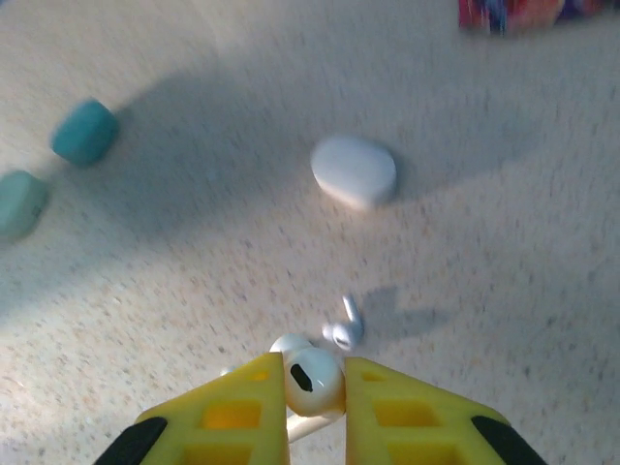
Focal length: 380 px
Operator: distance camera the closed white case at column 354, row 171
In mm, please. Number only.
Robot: 247
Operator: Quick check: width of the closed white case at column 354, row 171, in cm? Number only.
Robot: 4.5
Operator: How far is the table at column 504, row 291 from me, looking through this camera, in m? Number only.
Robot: 0.224
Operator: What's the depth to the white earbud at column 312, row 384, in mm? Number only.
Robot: 84
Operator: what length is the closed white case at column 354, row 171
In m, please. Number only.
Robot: 0.063
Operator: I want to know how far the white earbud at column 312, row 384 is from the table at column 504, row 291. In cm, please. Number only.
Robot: 18.1
